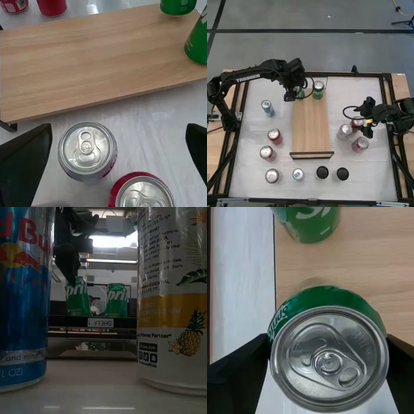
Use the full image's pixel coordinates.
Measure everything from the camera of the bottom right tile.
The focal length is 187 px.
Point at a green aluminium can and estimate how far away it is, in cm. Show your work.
Position in the image: (327, 345)
Edge pixels: (271, 353), (387, 344)
Span in the image = √((387 - 271)² + (353 - 344)²) = 116 px
Real span ≈ 5.4 cm
Distance = focal length × real span / span in the image = 187 × 5.4 / 116 = 8.7 cm
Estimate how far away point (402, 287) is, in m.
0.200
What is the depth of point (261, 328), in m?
0.288
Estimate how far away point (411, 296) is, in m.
0.198
